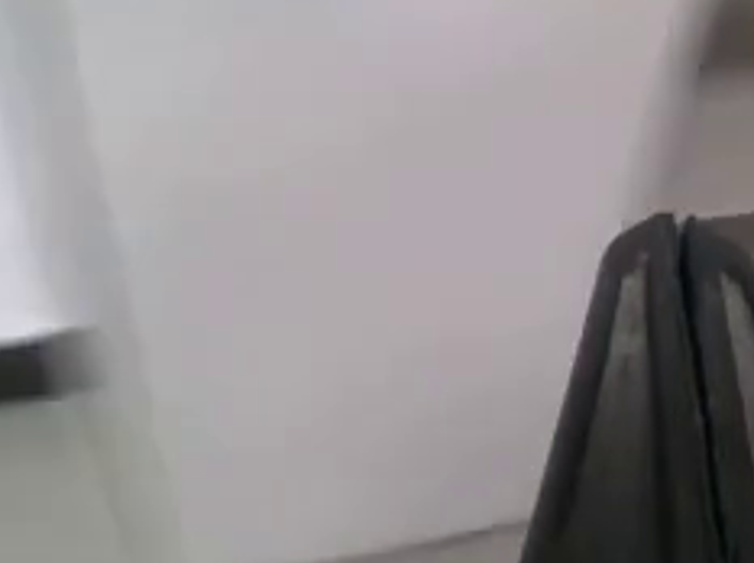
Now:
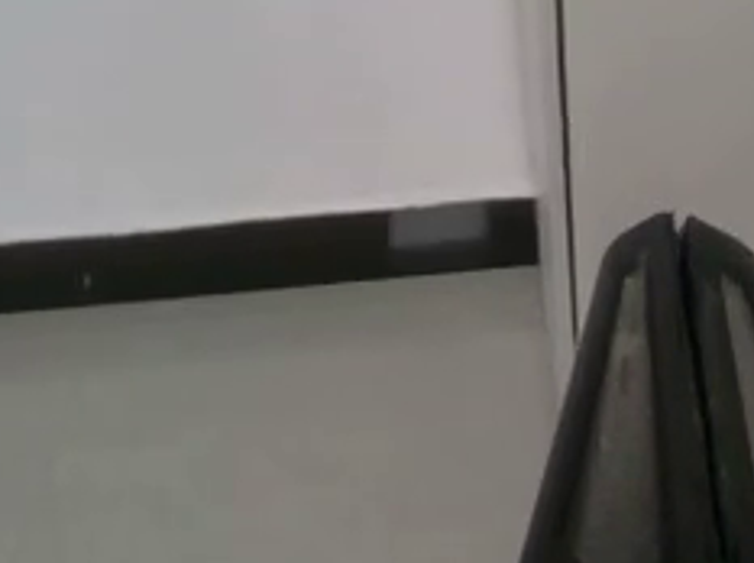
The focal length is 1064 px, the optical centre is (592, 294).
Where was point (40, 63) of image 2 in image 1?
out of view
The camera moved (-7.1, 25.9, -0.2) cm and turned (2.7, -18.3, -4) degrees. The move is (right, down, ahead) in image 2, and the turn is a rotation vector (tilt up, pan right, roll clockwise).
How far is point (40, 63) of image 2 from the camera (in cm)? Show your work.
Match in image 1: out of view, so can't triangulate
Estimated depth ≈ 69.6 cm
